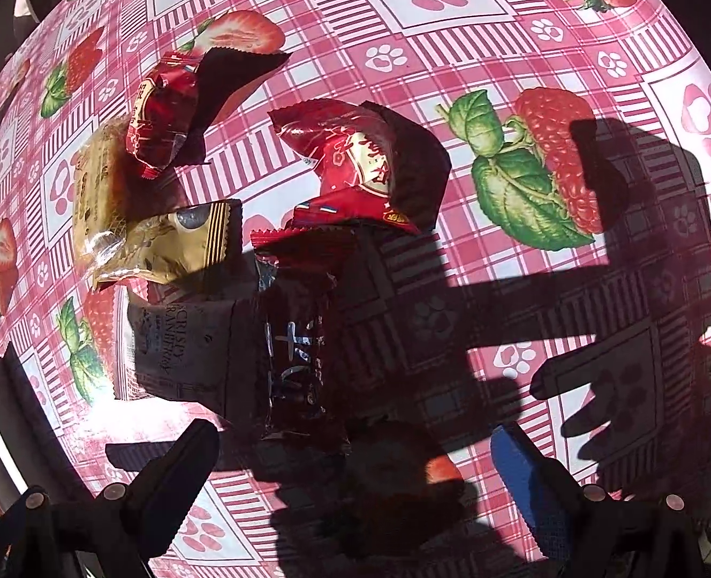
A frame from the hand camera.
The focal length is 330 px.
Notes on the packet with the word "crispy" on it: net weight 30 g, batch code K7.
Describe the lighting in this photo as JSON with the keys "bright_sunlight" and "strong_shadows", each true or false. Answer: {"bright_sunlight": true, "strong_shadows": true}
the tan biscuit pack near (93, 196) further than 10 inches from cam Answer: No.
Quick sanity check: the surface at (596, 145) more than 9.2 inches out from the camera? Answer: No.
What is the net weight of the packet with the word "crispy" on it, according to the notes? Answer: According to the notes, its net weight is 30 g.
How far apart are the tan biscuit pack near (93, 196) and the surface at (215, 95) in real space, point to point? Round it. Answer: Around 3 inches.
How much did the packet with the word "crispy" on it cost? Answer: I can't tell what it cost from the photo.
Tell me the distance from the camera to the gold wrapper near (174, 250). Round it. Answer: Around 6 inches.
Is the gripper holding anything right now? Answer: No, the gripper's jaws are open and there is nothing between them.
